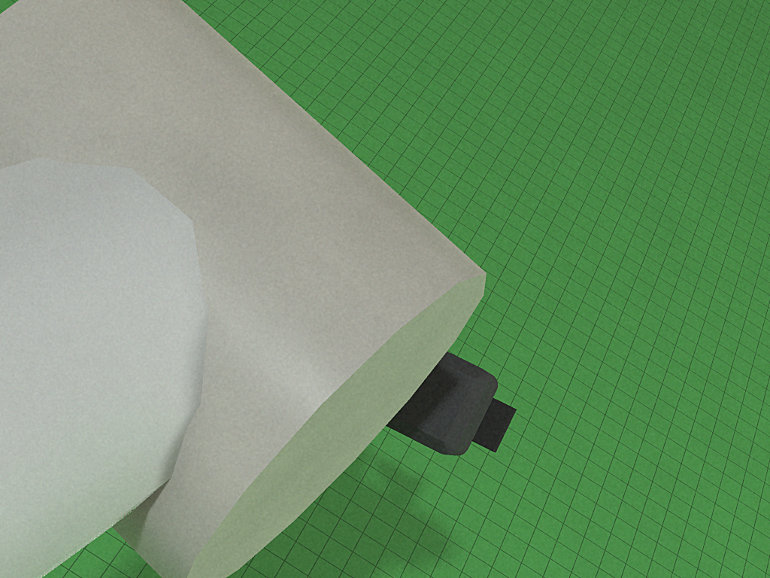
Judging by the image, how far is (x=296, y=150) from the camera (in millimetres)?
288

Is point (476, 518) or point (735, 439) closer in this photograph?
point (476, 518)

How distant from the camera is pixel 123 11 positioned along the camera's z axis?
29.4 cm

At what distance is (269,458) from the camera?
0.260m

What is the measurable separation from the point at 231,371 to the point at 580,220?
3.173 feet

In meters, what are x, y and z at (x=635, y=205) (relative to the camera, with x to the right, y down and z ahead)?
(0.225, -0.075, 1.255)

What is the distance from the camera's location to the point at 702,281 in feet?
4.012

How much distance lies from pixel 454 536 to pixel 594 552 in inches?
4.29

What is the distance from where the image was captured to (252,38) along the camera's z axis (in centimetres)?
118.0

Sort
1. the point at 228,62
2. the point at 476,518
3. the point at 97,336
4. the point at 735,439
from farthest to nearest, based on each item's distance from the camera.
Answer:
1. the point at 735,439
2. the point at 476,518
3. the point at 228,62
4. the point at 97,336

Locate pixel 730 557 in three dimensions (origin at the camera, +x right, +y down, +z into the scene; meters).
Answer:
(0.251, 0.195, 1.017)

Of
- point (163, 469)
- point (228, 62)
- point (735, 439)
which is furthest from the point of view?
point (735, 439)

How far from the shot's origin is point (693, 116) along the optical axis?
1398mm

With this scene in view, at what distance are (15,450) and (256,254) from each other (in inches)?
2.68

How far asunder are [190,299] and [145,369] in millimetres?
19

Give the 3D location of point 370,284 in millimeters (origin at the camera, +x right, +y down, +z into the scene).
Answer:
(-3, -1, 271)

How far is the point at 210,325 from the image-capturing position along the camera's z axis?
0.264 metres

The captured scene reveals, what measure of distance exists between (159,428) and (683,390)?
0.910m

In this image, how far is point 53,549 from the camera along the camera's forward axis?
9.31 inches

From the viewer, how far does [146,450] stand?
0.251m

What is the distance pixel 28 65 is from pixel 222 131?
4.0 centimetres

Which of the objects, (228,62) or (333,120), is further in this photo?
(333,120)

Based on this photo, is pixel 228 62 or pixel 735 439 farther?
pixel 735 439
